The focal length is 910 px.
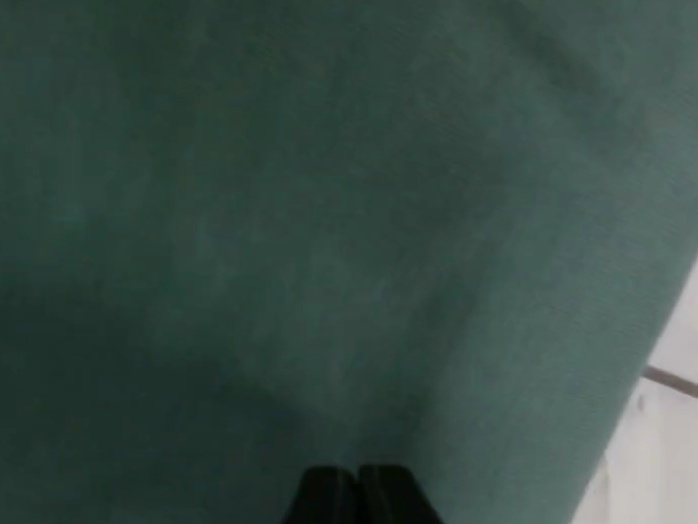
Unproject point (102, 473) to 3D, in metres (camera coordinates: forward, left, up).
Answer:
(0.159, 0.043, -0.037)

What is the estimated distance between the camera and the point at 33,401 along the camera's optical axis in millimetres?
159

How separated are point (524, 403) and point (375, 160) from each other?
0.150 ft

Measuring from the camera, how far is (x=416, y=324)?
14.6cm

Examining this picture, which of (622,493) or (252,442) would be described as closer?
(252,442)

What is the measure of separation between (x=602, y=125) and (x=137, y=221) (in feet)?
0.25

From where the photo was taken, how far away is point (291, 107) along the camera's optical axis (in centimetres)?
14.7

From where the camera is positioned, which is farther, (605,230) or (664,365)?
(664,365)

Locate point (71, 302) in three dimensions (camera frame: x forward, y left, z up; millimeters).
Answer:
(156, 48, -7)

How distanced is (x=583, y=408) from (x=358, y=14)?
72 millimetres

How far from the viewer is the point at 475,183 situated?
0.14 m

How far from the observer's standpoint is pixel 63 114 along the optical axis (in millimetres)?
152

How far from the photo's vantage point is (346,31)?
14.4 cm

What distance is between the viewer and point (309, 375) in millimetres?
151

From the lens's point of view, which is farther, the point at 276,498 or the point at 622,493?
the point at 622,493

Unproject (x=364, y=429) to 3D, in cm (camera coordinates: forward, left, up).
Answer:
(15.0, -0.2, -2.8)

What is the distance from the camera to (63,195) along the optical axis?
6.07 inches

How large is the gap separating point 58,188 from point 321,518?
3.28 inches

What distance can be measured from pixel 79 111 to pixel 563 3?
3.12 inches

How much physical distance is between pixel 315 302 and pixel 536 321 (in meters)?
0.04

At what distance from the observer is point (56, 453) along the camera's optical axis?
0.523ft
